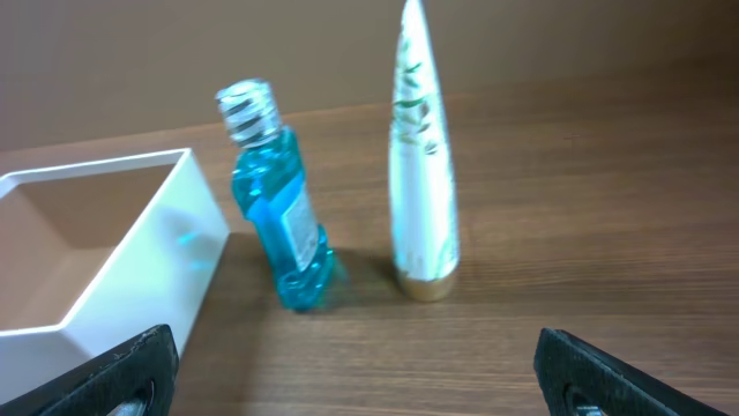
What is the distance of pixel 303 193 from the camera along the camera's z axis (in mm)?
272

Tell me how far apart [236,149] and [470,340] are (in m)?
0.425

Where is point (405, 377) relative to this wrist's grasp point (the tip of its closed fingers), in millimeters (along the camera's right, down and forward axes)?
(27, 80, 157)

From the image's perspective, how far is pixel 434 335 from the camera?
272 millimetres

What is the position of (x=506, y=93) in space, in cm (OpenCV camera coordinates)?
(21.3, -17.2, 56.7)

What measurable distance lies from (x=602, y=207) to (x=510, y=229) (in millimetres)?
91

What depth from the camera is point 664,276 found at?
0.283 metres

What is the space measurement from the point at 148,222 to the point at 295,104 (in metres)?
0.388

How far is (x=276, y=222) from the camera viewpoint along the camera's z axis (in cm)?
25.1

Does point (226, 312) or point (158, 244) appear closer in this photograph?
point (158, 244)

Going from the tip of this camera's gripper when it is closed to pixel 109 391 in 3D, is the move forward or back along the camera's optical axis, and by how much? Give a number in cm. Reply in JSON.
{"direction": "back", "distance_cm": 2.7}

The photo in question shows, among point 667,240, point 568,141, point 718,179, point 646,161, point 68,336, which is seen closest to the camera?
point 68,336

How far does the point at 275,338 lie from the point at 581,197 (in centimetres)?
31.1

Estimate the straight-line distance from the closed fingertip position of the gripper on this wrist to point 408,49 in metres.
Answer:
0.147

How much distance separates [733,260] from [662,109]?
263 mm

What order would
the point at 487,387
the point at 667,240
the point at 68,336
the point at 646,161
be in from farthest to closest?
the point at 646,161, the point at 667,240, the point at 487,387, the point at 68,336

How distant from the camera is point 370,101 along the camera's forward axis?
1.999 feet

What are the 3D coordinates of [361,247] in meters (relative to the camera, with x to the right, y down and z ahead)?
(-0.004, 0.039, 0.353)

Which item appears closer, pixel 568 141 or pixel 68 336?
pixel 68 336

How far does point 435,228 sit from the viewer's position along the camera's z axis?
0.808 ft

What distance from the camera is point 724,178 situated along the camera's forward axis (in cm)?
35.6

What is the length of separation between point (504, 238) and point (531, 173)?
108 mm

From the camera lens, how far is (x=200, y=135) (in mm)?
606

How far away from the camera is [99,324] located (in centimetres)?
22.2

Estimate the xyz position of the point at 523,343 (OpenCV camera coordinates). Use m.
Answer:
(0.109, 0.095, 0.258)

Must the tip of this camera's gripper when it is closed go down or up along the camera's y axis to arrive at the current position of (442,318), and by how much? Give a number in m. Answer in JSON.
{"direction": "down", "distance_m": 0.049}

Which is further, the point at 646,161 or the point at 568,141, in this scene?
the point at 568,141
